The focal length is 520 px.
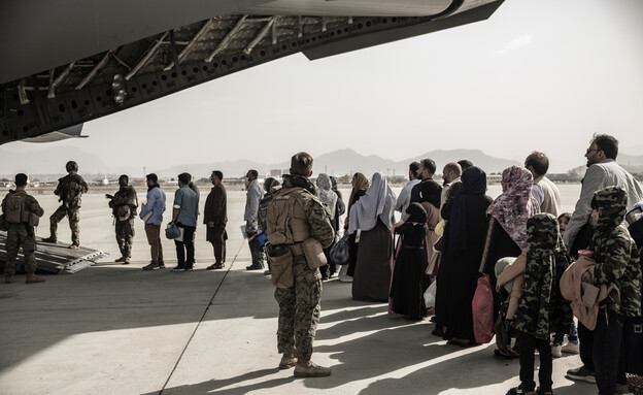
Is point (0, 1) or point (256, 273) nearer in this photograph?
point (0, 1)

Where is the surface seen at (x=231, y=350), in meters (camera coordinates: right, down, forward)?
(-0.97, 1.64, 5.60)

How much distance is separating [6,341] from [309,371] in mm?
3665

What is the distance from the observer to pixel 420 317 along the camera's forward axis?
6.82 meters

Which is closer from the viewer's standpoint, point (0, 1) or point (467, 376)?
point (467, 376)

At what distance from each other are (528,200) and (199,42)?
27.8 ft

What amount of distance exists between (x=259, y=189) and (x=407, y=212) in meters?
4.69

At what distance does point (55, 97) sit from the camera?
1058 centimetres

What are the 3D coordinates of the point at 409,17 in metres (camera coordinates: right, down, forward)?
(2.09, -4.29, 12.40)

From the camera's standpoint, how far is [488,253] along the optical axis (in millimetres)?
5199

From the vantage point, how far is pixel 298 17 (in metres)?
11.9

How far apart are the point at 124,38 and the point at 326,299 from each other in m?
4.78

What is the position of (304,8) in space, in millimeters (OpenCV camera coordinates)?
(-318, -3523, 9742)

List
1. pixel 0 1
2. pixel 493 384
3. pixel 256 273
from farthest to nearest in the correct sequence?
1. pixel 256 273
2. pixel 0 1
3. pixel 493 384

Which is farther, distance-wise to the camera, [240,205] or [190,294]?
[240,205]

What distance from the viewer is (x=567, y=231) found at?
16.5 feet

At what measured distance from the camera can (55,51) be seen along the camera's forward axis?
23.7 ft

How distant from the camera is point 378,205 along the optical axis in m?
7.71

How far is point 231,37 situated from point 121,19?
4.22 meters

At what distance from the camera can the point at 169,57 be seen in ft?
36.9

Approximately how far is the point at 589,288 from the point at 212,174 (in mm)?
8256

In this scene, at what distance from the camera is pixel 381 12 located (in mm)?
11055

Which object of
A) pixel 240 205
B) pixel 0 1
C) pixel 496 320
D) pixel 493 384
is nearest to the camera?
pixel 493 384
